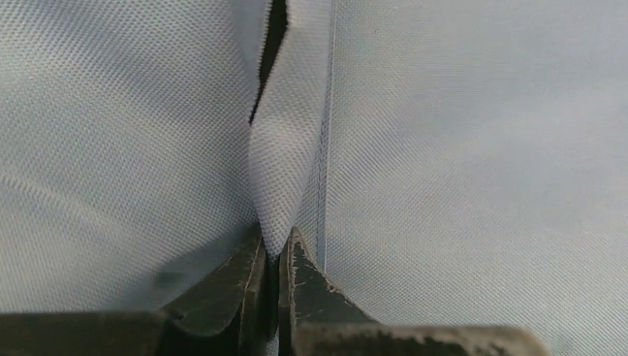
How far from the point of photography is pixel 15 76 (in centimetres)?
11.5

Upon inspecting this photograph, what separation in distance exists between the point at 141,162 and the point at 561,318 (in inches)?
7.13

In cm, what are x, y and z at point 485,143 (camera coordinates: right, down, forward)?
(6.9, -1.4, 17.0)

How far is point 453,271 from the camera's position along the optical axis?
0.174 metres

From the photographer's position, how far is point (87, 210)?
0.132 meters

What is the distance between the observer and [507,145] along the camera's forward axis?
0.567ft

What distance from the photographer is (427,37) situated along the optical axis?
0.151m

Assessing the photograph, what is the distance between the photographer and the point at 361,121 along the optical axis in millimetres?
153

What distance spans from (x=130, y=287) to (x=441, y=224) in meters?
0.119

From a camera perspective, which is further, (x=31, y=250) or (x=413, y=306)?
(x=413, y=306)

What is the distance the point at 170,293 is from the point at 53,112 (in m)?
0.070

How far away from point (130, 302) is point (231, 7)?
102mm

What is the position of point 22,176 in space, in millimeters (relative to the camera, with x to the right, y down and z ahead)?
(-89, -1, 123)

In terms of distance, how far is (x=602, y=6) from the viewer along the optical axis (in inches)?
6.42

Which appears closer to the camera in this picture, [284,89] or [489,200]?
[284,89]

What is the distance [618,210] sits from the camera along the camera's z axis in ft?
0.615

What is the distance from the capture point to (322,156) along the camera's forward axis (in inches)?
5.95

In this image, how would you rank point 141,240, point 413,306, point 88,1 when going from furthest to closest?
point 413,306 → point 141,240 → point 88,1

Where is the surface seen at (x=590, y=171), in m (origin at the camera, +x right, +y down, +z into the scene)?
(0.119, -0.003, 0.183)

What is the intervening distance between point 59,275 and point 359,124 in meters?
0.112

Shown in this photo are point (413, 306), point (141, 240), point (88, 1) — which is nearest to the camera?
point (88, 1)

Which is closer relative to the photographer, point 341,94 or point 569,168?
point 341,94

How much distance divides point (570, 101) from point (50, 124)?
0.193 meters
